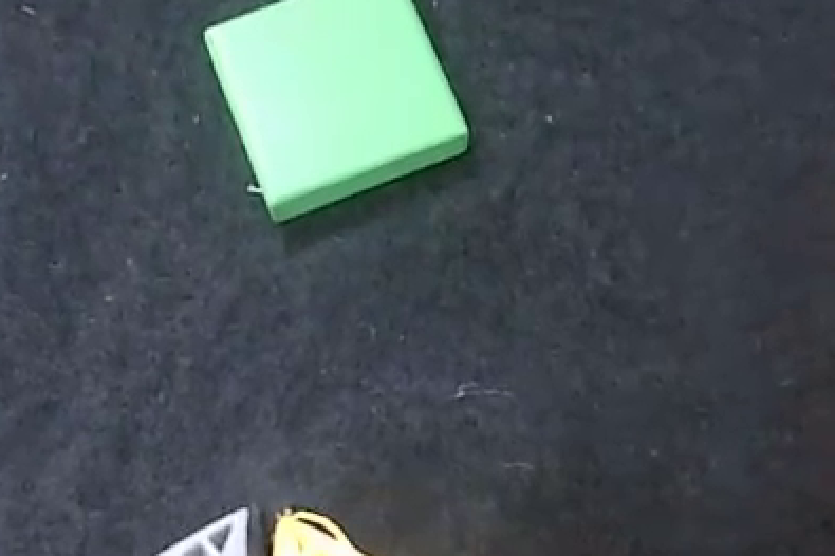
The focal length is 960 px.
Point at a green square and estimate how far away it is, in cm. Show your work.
Location: (339, 89)
Edges: (237, 128), (435, 53)
Span in the image = √((435 - 237)² + (128 - 53)²) = 212 px
Actual span ≈ 3.5 cm
Distance = focal length · actual span / span in the image = 960 · 3.5 / 212 = 15.8 cm
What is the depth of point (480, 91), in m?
0.163
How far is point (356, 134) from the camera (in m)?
0.157
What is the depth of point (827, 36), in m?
0.160
